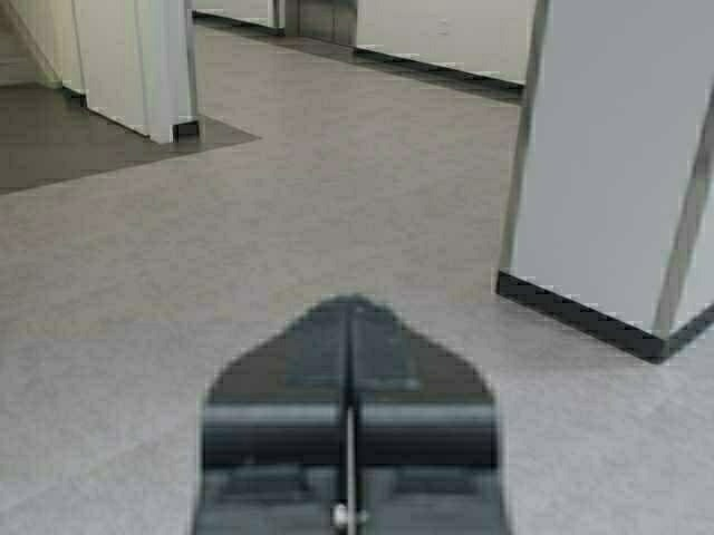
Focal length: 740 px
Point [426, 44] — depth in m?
6.2m
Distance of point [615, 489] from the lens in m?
1.8m
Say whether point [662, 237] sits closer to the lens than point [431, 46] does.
yes
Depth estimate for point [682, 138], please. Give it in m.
2.0m
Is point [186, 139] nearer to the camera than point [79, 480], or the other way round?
point [79, 480]
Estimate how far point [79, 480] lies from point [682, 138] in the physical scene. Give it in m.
1.8m
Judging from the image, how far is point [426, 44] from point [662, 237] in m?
4.4m
